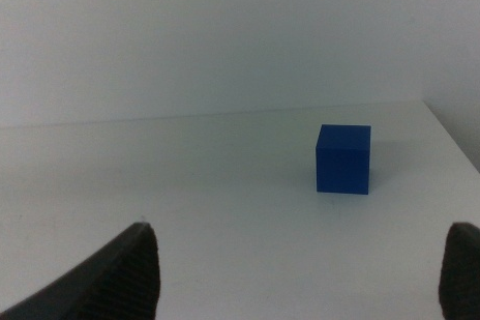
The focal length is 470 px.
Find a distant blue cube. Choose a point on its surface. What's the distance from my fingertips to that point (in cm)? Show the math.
Where the fingertips would meet: at (297, 262), depth: about 11.9 cm
Distant blue cube: at (343, 158), depth: about 44.1 cm
Forward = object depth - fingertip depth = 44.1 - 11.9 = 32.2 cm
Right of the fingertips: about 6.4 cm
Down from the fingertips: about -1.0 cm
Distance = sqrt(forward^2 + right^2 + down^2) = sqrt(32.2^2 + 6.4^2 + (-1.0)^2) = 32.8 cm
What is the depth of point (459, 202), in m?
0.437
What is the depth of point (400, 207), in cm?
43.5
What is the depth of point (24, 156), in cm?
58.2
